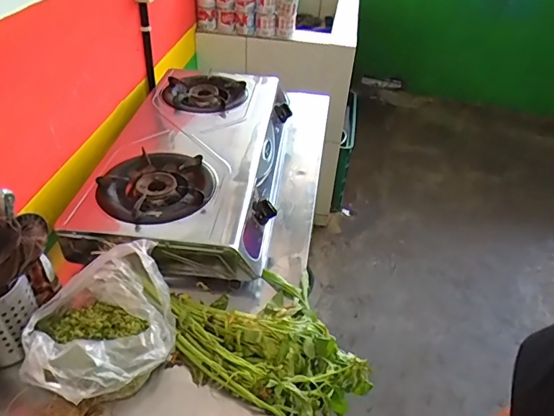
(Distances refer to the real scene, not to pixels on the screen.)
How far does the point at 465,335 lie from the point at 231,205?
1.196 metres

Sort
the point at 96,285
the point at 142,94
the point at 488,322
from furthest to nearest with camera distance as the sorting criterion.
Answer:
the point at 488,322 → the point at 142,94 → the point at 96,285

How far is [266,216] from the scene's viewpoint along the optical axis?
0.877 m

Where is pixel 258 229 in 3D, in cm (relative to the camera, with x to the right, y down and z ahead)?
(-3.5, 4.1, 85.8)

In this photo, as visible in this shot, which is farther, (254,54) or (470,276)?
(470,276)

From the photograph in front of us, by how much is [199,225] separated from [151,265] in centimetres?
16.1

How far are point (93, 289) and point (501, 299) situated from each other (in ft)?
5.239

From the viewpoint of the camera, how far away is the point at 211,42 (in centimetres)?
156.4

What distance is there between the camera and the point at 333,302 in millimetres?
1726

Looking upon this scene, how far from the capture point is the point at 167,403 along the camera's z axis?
0.671m

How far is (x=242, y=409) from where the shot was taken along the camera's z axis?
2.202ft

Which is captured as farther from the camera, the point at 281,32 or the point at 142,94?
the point at 281,32

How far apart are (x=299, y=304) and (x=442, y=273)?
1276 mm

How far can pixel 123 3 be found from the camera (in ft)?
3.493

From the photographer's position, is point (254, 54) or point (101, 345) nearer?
point (101, 345)

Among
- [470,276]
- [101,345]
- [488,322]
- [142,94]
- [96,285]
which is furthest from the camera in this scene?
[470,276]

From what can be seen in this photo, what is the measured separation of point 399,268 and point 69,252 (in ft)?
4.666

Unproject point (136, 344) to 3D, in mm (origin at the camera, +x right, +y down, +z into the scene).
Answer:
(-201, 195, 652)

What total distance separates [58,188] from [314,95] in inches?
29.34

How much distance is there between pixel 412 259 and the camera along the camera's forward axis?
195.1 centimetres

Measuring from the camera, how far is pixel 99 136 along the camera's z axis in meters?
1.000

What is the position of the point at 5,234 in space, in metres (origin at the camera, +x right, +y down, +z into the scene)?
(-0.344, 0.034, 0.577)

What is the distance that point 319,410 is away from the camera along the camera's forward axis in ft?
2.292
